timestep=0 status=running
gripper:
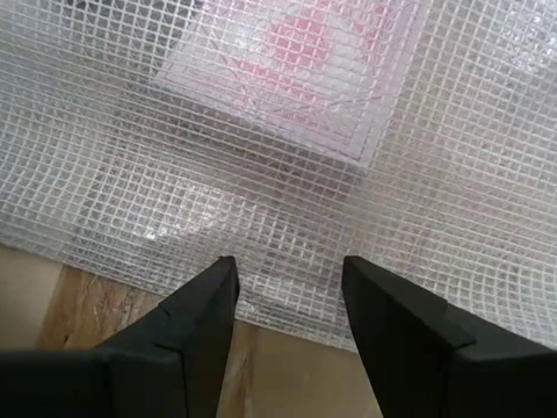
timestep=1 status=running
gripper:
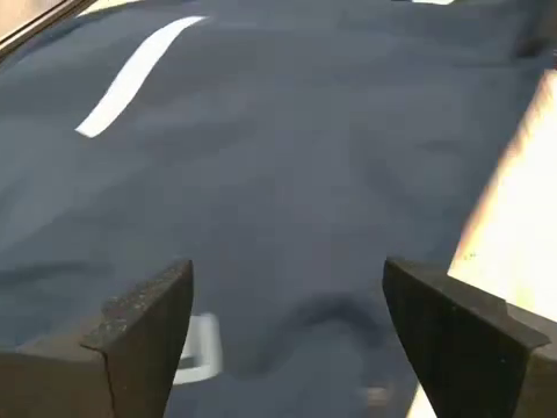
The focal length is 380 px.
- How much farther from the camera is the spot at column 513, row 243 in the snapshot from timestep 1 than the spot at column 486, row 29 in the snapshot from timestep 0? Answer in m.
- 0.218 m
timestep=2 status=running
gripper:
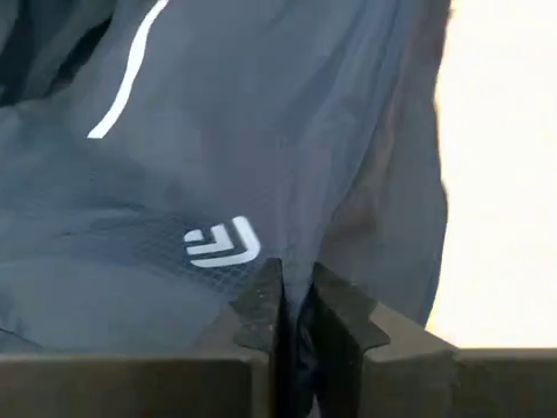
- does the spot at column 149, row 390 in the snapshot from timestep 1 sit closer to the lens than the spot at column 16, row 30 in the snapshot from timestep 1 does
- Yes
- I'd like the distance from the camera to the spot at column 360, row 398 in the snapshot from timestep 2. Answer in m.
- 0.059 m
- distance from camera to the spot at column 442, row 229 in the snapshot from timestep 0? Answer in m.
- 0.115 m
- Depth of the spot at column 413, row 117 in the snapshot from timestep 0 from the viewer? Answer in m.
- 0.124 m
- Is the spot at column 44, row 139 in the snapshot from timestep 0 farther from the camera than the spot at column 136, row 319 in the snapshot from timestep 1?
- Yes
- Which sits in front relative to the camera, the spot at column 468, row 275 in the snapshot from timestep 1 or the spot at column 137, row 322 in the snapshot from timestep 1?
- The spot at column 137, row 322 in the snapshot from timestep 1
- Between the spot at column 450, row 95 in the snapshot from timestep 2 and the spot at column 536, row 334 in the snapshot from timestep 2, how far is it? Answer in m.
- 0.167 m
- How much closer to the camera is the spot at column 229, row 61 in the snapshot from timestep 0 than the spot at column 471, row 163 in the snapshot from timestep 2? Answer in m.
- 0.140 m
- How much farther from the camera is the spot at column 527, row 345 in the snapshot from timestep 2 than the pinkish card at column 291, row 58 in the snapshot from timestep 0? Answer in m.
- 0.100 m
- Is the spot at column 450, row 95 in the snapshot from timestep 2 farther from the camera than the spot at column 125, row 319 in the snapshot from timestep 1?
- Yes
